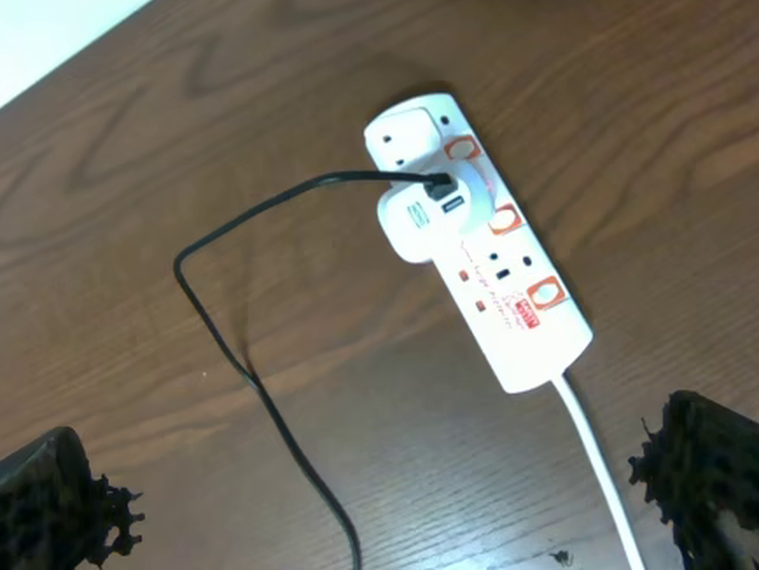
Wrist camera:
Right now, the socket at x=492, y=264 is 0.289 meters from the gripper tips.
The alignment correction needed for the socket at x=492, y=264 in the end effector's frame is 0.087 meters right and 0.089 meters down.
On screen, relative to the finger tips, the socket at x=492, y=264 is higher.
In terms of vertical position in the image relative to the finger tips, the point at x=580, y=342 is further up.
